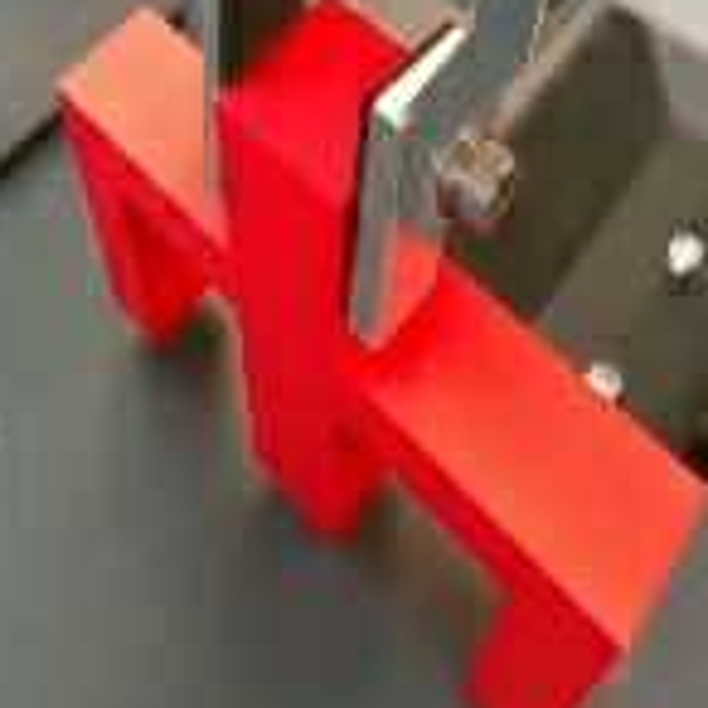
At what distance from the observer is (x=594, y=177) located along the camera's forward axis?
259 millimetres

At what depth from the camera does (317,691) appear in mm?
194

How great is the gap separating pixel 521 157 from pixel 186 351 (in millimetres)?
113

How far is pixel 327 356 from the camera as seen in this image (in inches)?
6.21

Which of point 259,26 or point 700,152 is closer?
point 259,26

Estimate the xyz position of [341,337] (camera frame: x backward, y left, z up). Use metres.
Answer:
(-0.155, 0.003, 0.003)

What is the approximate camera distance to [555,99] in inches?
9.64

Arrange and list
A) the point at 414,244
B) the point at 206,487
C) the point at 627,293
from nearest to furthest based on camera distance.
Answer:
the point at 414,244
the point at 206,487
the point at 627,293

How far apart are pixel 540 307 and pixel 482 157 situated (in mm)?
129

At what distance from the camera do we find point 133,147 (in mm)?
180

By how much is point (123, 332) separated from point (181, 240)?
0.073m

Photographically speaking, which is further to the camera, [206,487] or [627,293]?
[627,293]

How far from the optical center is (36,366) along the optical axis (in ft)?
0.778

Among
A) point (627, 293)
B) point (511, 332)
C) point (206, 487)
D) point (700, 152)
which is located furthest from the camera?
point (700, 152)

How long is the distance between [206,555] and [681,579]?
0.423 feet

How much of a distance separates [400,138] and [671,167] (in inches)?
7.55

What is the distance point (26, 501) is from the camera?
0.215 meters

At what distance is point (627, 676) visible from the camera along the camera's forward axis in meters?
0.200

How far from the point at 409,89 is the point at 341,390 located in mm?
57

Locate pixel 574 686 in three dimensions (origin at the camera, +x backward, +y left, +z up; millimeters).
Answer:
(-153, -43, -49)

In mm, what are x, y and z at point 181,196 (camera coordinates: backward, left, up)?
(-175, 40, 28)

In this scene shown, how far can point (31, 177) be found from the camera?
0.905 feet
